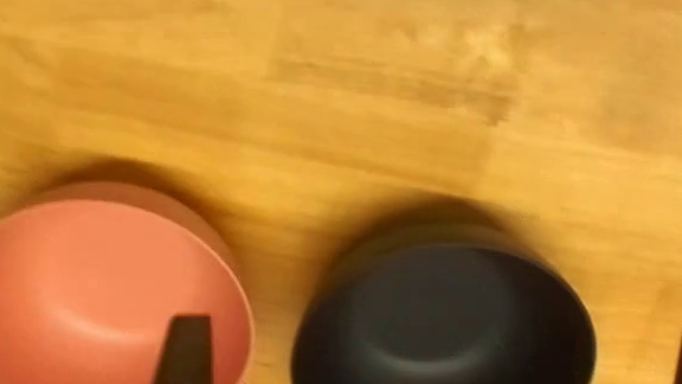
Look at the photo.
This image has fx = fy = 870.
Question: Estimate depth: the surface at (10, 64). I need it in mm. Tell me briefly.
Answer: Somewhere near 472 millimetres.

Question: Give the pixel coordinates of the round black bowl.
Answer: (443, 362)

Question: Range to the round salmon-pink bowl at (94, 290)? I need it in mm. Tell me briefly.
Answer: Roughly 537 millimetres from the viewpoint.

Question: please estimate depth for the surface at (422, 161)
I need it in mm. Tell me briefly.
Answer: 503 millimetres.

